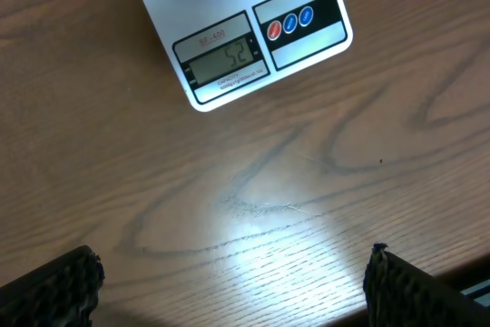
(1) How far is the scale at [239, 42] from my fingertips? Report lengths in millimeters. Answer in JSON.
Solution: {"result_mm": 203}
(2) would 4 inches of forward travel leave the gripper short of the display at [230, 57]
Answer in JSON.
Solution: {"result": true}
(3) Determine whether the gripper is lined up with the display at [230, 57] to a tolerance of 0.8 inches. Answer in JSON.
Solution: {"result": false}
